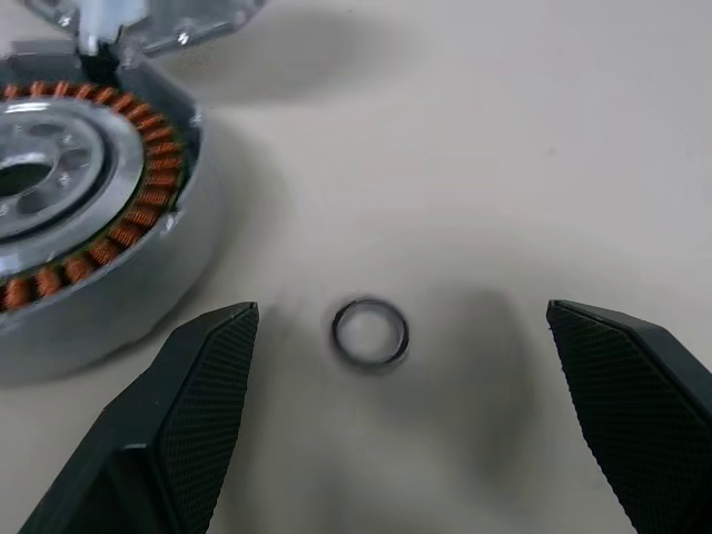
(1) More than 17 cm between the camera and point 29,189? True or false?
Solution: false
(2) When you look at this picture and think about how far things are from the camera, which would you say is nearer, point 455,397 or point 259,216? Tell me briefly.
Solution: Point 455,397 is nearer the lens.
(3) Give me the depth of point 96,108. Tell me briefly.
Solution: 11.9 cm, roughly.
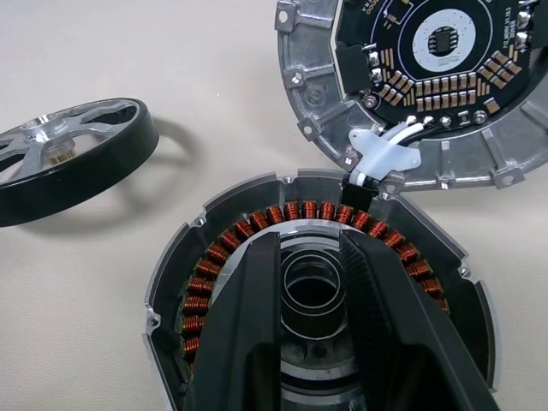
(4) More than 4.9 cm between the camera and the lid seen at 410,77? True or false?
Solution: true
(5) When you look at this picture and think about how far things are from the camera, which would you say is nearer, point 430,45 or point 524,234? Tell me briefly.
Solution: Point 430,45 is nearer the lens.
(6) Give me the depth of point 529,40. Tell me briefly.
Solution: 8.8 cm, roughly.
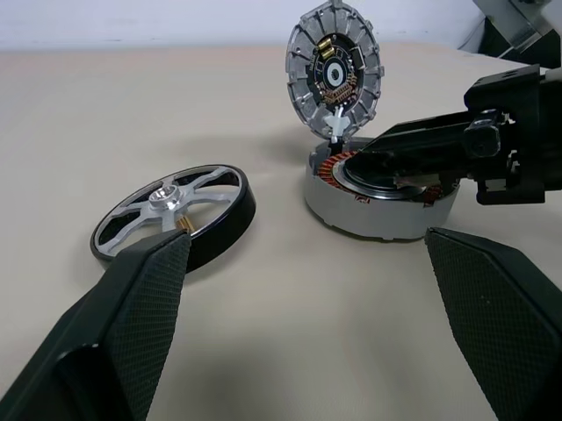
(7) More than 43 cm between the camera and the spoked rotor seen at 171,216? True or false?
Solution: false
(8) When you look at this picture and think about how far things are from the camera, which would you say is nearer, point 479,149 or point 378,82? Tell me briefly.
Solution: Point 479,149 is nearer the lens.
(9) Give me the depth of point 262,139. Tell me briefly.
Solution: 31.6 cm, roughly.
